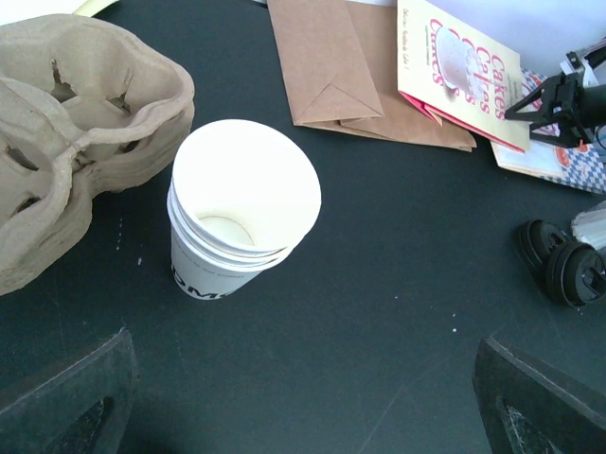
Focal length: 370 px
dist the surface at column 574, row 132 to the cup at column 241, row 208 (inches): 20.8
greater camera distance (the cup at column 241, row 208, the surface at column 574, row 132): surface at column 574, row 132
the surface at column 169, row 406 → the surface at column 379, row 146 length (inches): 15.3
